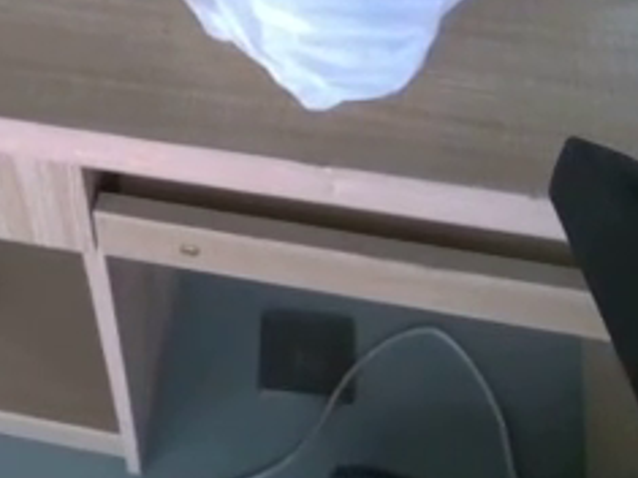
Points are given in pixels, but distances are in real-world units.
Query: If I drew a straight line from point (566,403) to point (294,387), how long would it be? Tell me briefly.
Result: About 0.319 m.
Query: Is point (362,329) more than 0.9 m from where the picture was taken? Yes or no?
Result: yes
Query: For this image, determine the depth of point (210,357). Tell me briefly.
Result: Looks like 1.102 m.
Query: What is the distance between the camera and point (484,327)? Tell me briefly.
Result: Around 1.174 m.
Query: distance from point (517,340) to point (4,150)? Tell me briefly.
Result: It's about 0.880 m.
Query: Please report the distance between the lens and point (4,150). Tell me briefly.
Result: It's 0.402 m away.
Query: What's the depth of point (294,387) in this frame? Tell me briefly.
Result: 1.093 m.
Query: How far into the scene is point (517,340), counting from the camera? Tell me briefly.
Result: I'd estimate 1.176 m.
